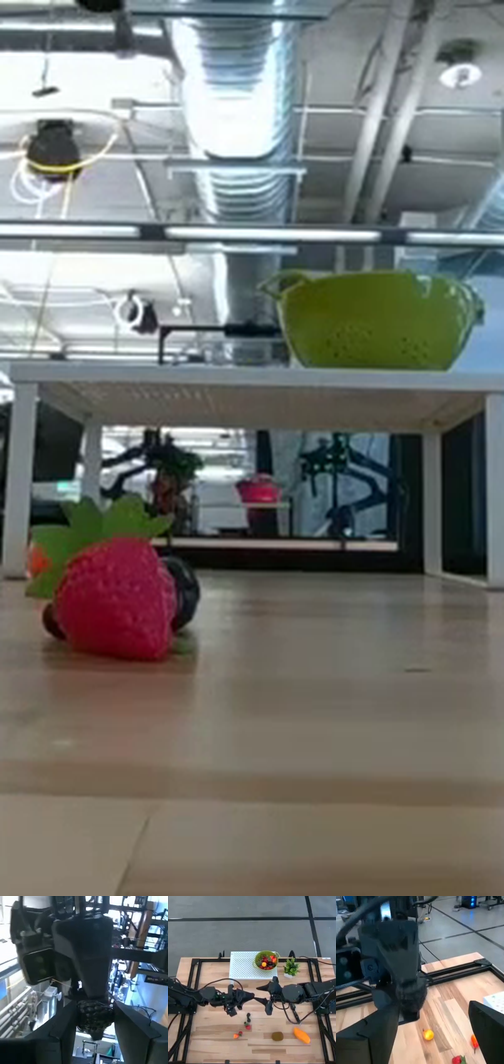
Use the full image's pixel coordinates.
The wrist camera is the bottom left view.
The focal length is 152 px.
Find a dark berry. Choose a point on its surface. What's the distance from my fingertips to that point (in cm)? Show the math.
Where the fingertips would meet: pixel (97, 1007), depth: about 11.0 cm
Dark berry: pixel (94, 1018), depth: about 10.0 cm
Ahead = object depth - fingertip depth = 10.0 - 11.0 = -1.0 cm
Right of the fingertips: about -0.3 cm
Down from the fingertips: about 0.6 cm
Straight-line distance = sqrt(ahead^2 + right^2 + down^2) = sqrt((-1.0)^2 + (-0.3)^2 + 0.6^2) = 1.2 cm
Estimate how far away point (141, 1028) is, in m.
0.066
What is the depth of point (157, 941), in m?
2.750
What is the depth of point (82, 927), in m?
0.137
